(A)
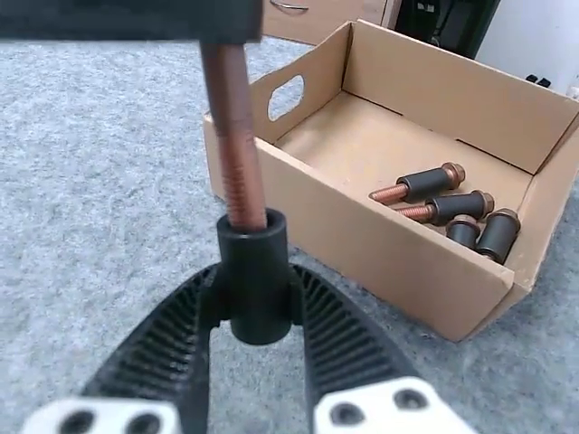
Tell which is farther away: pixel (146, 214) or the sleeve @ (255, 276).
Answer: pixel (146, 214)
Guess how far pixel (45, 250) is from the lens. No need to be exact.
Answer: 26 centimeters
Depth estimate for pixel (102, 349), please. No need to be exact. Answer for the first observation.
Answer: 22 centimeters
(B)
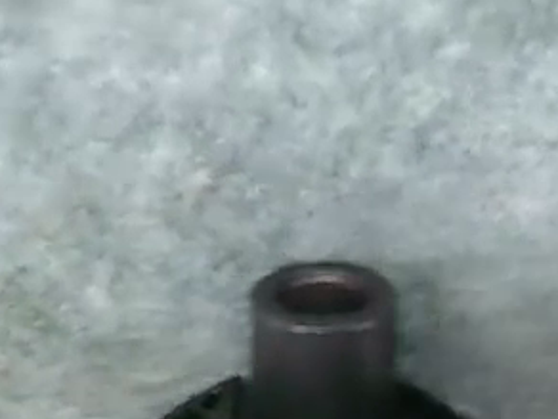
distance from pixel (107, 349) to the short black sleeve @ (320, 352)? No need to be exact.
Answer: 3 centimeters
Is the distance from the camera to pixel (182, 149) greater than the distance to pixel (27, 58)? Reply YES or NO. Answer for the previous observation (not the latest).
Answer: NO
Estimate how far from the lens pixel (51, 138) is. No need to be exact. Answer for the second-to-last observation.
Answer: 33 centimeters
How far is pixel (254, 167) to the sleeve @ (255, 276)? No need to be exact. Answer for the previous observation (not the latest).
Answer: 3 centimeters
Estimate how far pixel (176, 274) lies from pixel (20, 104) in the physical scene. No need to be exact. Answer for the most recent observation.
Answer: 3 centimeters
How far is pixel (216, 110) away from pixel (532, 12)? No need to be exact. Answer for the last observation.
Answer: 4 centimeters
